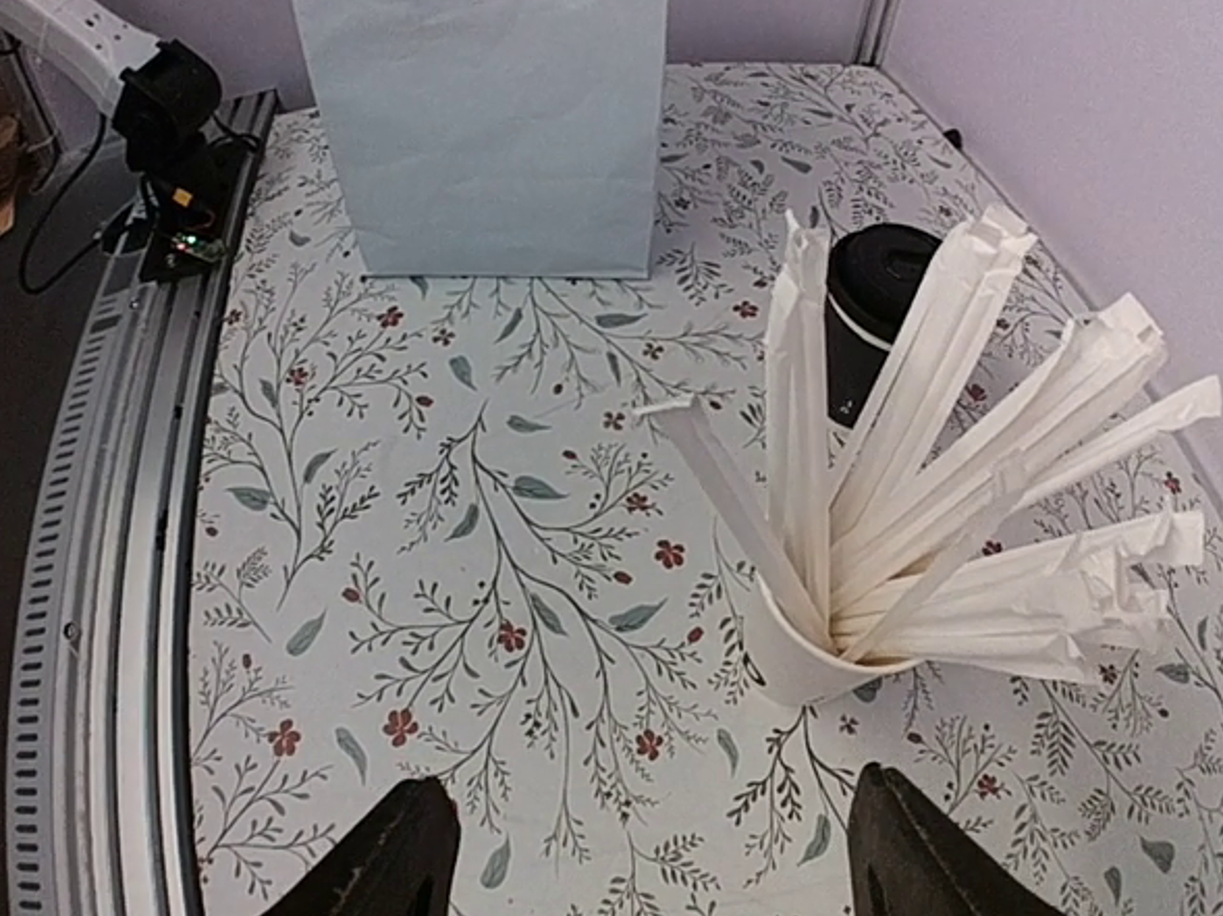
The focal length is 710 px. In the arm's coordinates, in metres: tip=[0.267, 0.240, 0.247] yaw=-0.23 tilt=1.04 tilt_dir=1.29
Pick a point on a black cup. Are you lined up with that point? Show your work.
Black cup: pixel (877, 262)
Spot straight below the gripper: (609, 855)
Gap right in the image: about 0.136 m
Gap up in the image: about 0.267 m
Image right, in the arm's axes = (cos(yaw), sin(yaw)) = (cos(-0.23), sin(-0.23)) = (0.974, -0.228)
Image up, in the arm's axes = (-sin(yaw), cos(yaw)) = (0.228, 0.974)
Move = gap right * image right + gap up * image up = 0.136 * (0.974, -0.228) + 0.267 * (0.228, 0.974) = (0.193, 0.229) m
Target = tip + move = (0.267, 0.240) + (0.193, 0.229) = (0.460, 0.469) m
Length of the move = sqrt(0.193^2 + 0.229^2) = 0.299 m
Lined up (within 0.02 m)? 0.299 >= 0.02, so no
